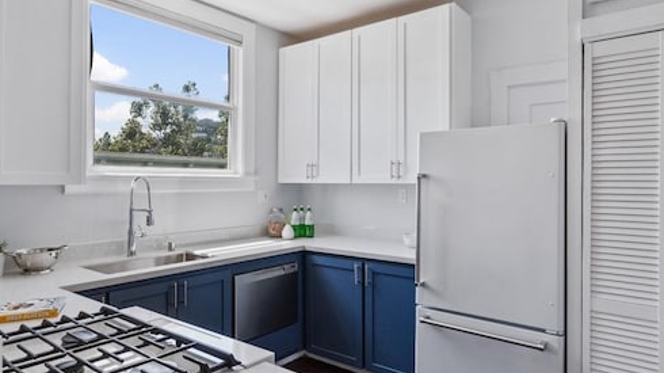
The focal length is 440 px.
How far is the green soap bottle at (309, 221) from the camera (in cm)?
361.9
